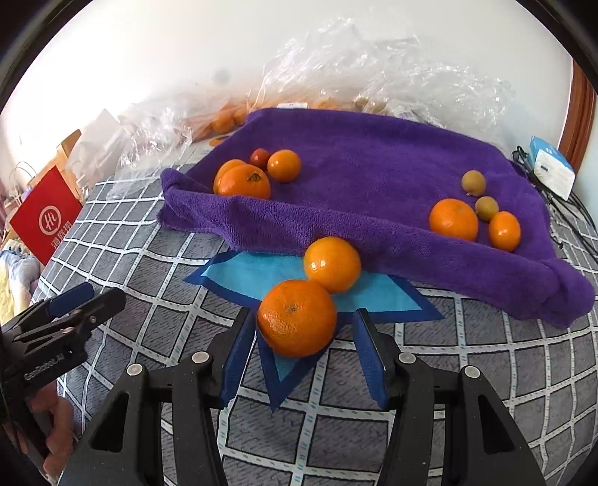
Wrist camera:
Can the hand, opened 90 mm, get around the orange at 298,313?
Yes
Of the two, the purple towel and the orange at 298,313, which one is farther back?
The purple towel
